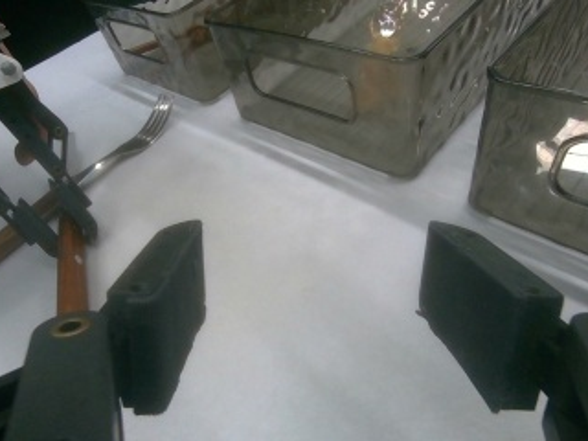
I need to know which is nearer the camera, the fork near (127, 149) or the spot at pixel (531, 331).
the spot at pixel (531, 331)
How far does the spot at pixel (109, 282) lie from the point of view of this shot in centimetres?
22.7 centimetres
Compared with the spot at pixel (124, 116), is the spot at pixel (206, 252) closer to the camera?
yep
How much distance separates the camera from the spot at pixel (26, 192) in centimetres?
30.2 centimetres
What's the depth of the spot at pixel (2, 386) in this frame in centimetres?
5.9 centimetres
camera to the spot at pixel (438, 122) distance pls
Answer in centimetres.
22.4 centimetres
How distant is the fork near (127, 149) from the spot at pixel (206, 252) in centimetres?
13.3 centimetres
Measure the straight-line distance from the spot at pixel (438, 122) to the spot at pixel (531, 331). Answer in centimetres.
17.6 centimetres
